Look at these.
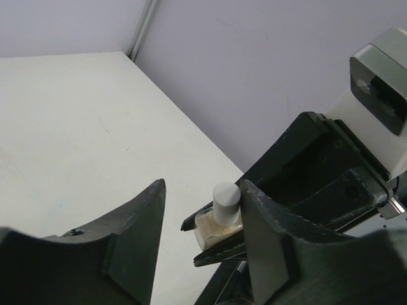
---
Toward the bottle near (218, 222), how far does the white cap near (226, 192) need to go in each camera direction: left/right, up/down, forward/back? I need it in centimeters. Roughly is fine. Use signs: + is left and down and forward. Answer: [0, 2, 2]
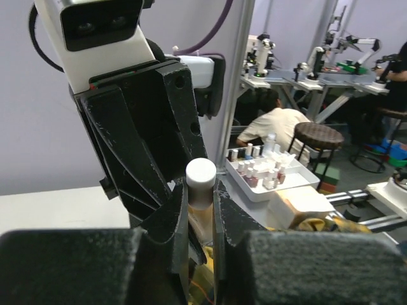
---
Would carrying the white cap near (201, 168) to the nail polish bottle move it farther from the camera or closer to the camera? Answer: farther
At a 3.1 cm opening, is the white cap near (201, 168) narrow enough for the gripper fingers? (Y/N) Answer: Y
